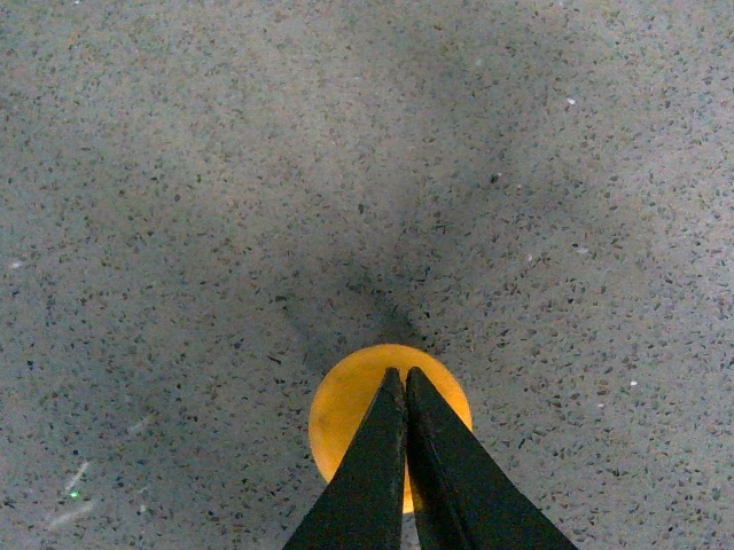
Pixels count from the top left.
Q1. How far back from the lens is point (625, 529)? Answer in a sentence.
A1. The depth of point (625, 529) is 15.2 cm.

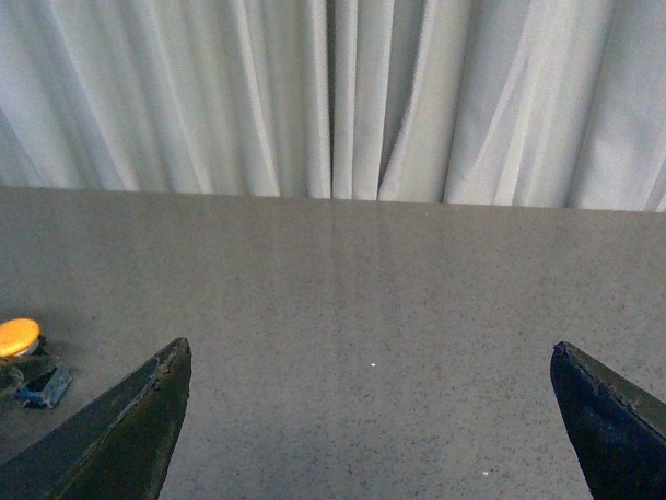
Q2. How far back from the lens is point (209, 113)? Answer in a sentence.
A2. The depth of point (209, 113) is 67.6 cm.

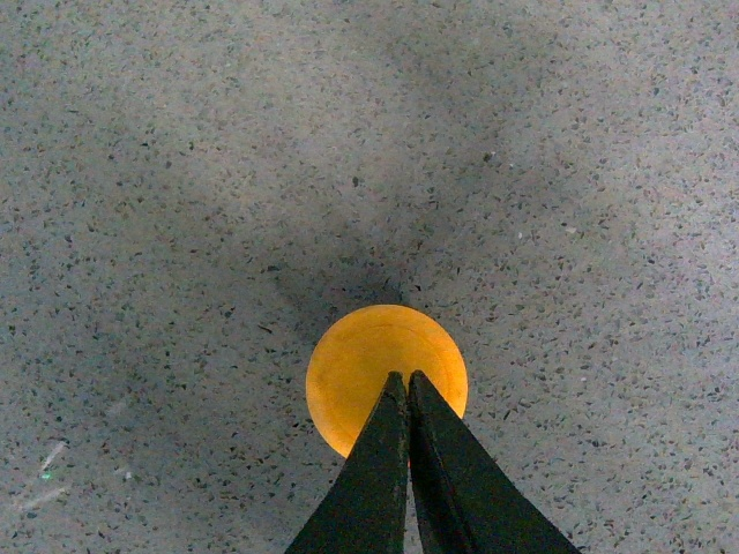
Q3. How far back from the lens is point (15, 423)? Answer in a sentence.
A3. The depth of point (15, 423) is 16.3 cm.

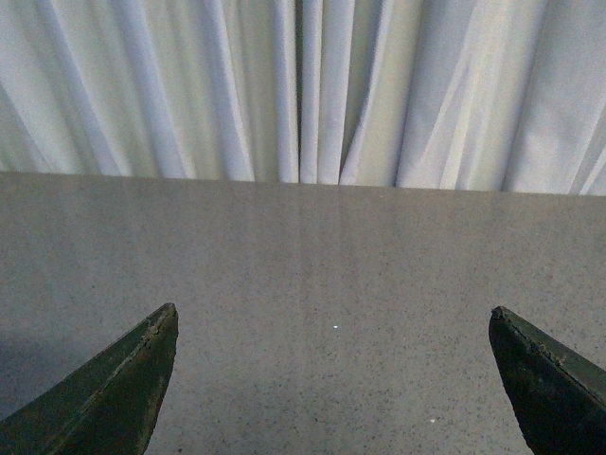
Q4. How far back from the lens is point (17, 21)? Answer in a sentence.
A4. The depth of point (17, 21) is 62.8 cm.

